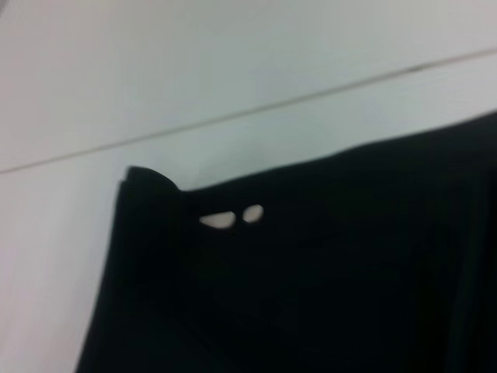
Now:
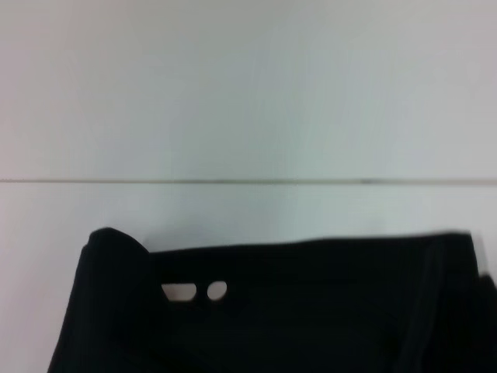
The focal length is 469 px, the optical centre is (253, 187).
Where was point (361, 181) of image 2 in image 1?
[407, 74]
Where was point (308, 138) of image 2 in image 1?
[346, 45]
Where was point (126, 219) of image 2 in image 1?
[179, 164]
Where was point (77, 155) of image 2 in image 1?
[127, 116]
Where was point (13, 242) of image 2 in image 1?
[84, 204]
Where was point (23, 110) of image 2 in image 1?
[76, 87]
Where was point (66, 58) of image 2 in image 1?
[106, 31]
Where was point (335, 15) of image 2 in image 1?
out of view
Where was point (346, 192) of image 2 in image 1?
[392, 89]
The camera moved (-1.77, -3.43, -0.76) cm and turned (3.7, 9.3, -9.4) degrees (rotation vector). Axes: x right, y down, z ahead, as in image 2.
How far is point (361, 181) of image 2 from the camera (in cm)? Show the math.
Match in image 1: (407, 74)
Lens distortion: small
Corrected for the turn = (407, 74) rotated by (-3.7, -9.3, 9.4) degrees = (338, 129)
Disparity in y = 129 - 181 = -52 px
Pixels from centre = 129 - 187 = -58 px
Depth = (focal length × move down - pixels from centre × move ahead) / disparity = (469 × (-3.43) - (-58) × (-0.76)) / (-52) = (-1608.67 - 44.08) / (-52) = -1652.75 / (-52) = 31.8 cm
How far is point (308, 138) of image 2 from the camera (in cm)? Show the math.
Match in image 1: (346, 45)
Lens distortion: small
Corrected for the turn = (346, 45) rotated by (-3.7, -9.3, 9.4) degrees = (287, 90)
Disparity in y = 90 - 138 = -48 px
Pixels from centre = 90 - 187 = -97 px
Depth = (focal length × move down - pixels from centre × move ahead) / disparity = (469 × (-3.43) - (-97) × (-0.76)) / (-48) = (-1608.67 - 73.72) / (-48) = -1682.39 / (-48) = 35.0 cm
